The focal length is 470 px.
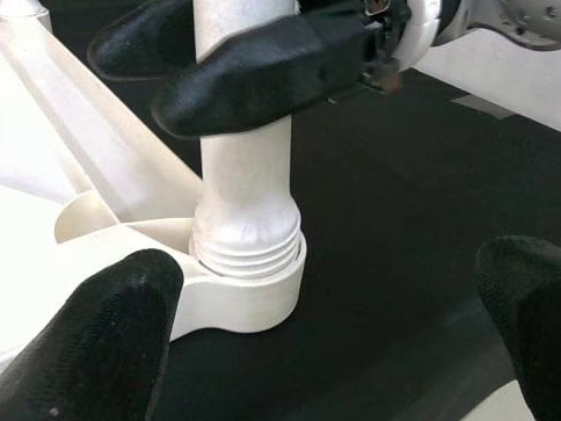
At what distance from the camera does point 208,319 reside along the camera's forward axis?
0.226 metres

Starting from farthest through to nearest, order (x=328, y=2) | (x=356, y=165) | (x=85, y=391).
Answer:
(x=356, y=165), (x=328, y=2), (x=85, y=391)

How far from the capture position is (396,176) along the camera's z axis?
1.228ft

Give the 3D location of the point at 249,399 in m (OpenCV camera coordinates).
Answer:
(-0.013, 0.081, 0.204)

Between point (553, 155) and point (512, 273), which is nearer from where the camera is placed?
point (512, 273)

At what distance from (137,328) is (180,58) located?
0.147 metres

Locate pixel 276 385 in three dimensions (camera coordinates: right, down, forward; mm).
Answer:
(-2, 77, 211)

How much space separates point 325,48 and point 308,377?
14.4 centimetres

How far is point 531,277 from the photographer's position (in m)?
0.081

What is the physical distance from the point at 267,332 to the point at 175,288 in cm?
14.6

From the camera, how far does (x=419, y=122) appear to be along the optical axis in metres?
0.464

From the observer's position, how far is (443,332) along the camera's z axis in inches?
9.79

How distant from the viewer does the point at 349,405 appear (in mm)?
212

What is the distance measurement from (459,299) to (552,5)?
0.156 m

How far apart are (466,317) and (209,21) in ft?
0.659

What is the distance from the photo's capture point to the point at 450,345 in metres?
0.248

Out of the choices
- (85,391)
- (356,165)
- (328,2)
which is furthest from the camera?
(356,165)

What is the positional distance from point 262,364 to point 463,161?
27.3 centimetres

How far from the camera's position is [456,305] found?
26.3cm

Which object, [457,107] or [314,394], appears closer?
[314,394]

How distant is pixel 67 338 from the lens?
0.223 ft

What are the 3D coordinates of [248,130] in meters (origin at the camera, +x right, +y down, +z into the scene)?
(-0.010, -0.024, 0.148)

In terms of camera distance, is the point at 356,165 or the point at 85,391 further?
the point at 356,165
